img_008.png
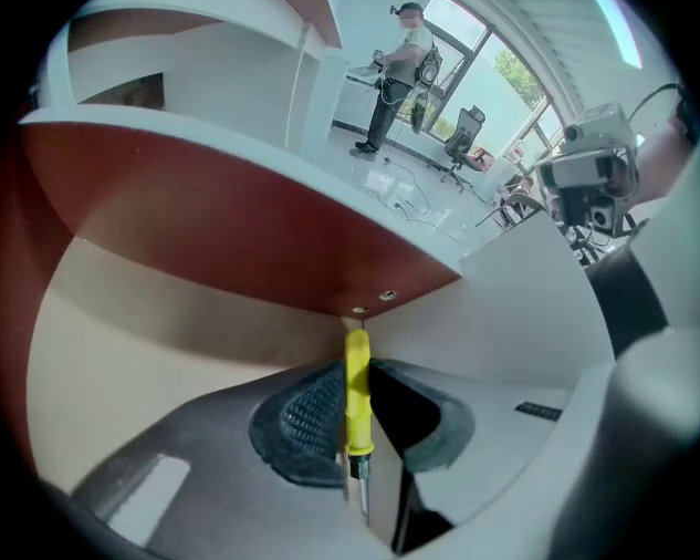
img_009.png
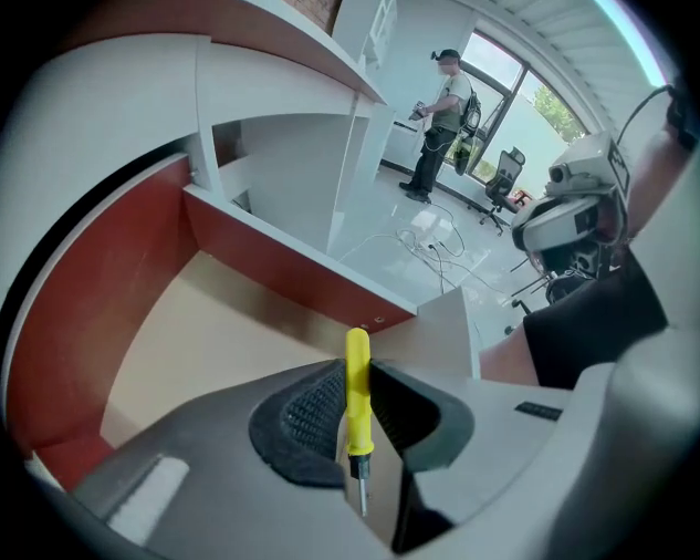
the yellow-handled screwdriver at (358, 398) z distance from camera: 103 millimetres
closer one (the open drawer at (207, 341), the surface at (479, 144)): The open drawer at (207, 341)
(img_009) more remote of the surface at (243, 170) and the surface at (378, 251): The surface at (378, 251)
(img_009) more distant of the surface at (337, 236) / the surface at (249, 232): The surface at (337, 236)
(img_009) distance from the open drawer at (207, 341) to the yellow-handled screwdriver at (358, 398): 180 millimetres
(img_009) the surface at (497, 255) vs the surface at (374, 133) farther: The surface at (497, 255)
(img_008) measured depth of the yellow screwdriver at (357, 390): 104 millimetres
